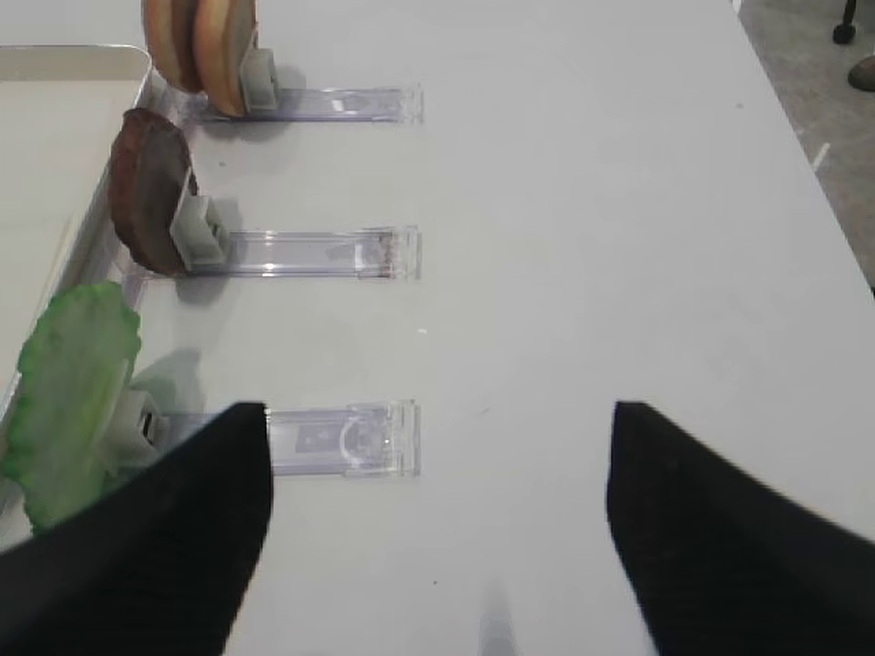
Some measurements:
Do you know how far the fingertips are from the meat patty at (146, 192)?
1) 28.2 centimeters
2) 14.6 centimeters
1) 28.2 centimeters
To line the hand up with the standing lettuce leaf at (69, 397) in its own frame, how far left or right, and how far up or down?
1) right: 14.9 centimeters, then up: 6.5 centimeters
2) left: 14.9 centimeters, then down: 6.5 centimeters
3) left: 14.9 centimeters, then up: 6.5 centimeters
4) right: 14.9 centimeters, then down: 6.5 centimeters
2) left: 14.9 centimeters, then down: 6.5 centimeters
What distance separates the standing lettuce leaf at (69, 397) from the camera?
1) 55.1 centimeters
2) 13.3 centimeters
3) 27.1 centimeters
3) 27.1 centimeters
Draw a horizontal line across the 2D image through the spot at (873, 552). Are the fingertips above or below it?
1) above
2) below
1) above
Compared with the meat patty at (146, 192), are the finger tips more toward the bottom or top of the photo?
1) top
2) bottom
2) bottom
